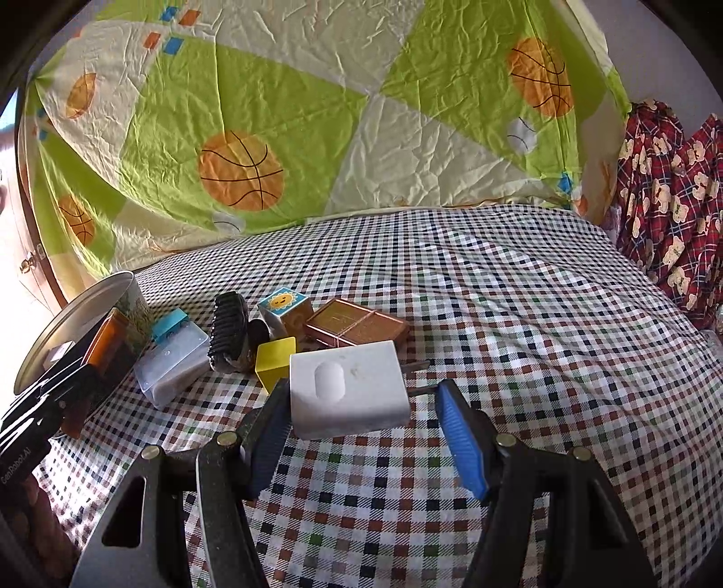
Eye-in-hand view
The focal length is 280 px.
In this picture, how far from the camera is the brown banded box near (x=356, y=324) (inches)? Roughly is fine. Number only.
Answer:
8
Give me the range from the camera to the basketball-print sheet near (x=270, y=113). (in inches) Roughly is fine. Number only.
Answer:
13
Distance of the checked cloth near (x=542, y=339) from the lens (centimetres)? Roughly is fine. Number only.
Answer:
18
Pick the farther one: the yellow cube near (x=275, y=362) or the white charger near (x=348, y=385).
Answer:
yellow cube
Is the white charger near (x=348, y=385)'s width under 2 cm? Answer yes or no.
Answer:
no
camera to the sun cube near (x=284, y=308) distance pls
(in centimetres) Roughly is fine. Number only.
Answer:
21
